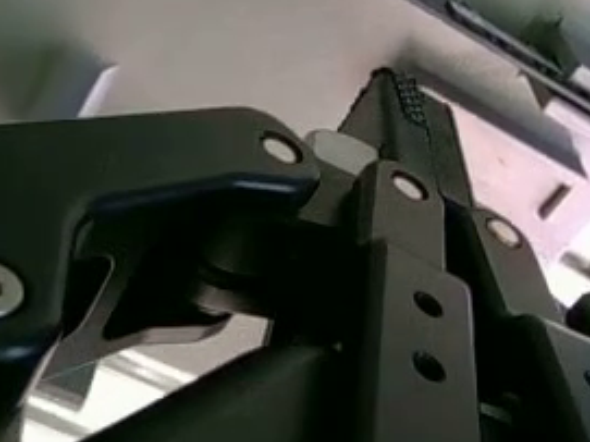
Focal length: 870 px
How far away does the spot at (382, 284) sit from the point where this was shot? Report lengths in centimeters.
9.6
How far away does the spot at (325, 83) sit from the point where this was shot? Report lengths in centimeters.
22.9
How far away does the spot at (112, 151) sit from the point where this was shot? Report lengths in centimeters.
10.3
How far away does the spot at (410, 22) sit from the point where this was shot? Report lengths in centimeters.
21.8
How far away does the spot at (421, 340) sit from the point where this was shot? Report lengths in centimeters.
9.0
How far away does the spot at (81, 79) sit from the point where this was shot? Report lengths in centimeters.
23.1
